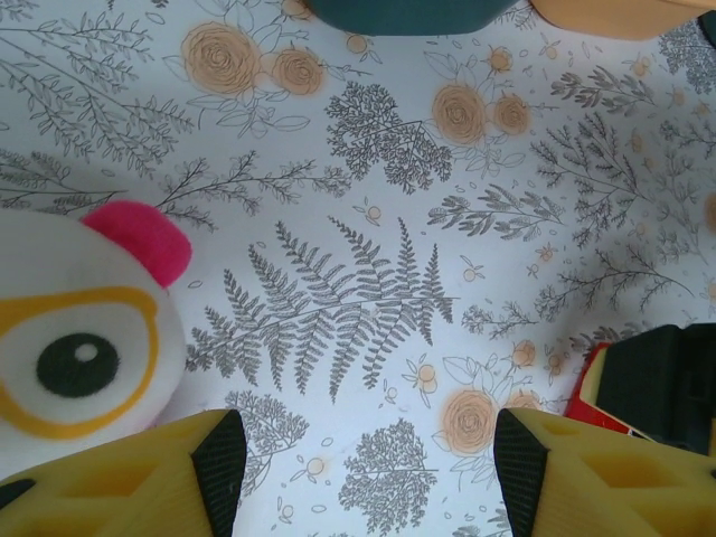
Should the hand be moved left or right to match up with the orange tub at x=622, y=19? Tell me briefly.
My answer: right.
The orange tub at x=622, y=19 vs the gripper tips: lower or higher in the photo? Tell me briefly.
In the photo, the orange tub at x=622, y=19 appears higher than the gripper tips.
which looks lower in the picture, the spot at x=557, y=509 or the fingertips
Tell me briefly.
The spot at x=557, y=509 is lower in the picture.
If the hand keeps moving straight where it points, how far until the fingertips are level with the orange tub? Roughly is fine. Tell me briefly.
27 centimetres ahead.
